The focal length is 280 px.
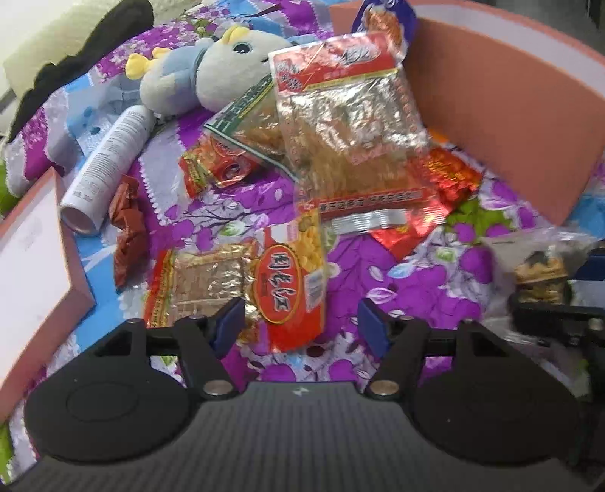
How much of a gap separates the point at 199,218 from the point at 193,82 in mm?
193

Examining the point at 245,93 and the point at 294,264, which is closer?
the point at 294,264

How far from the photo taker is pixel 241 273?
195mm

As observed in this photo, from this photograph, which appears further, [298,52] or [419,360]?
[298,52]

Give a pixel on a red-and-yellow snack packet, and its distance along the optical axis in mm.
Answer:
[292, 287], 173 mm

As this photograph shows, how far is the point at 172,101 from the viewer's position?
31.2 cm

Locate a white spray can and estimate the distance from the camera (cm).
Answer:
(109, 163), 26.7 cm

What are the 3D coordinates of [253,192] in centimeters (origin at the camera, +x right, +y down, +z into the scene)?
(-4.0, -3.8, 23.0)

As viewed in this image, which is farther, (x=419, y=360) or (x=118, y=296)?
(x=118, y=296)

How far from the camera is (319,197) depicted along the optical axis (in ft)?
0.665

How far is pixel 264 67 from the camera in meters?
0.272

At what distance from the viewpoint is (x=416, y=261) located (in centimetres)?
17.7

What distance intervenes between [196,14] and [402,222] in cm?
65.8

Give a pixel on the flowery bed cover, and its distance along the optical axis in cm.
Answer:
[378,272], 18.0 cm

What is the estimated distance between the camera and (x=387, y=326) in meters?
0.102

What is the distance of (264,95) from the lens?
0.246 m

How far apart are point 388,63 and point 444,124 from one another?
0.086 m

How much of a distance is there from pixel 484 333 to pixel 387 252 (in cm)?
10.9

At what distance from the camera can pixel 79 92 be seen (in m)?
0.359

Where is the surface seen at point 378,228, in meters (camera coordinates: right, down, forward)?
(0.054, -0.006, 0.196)
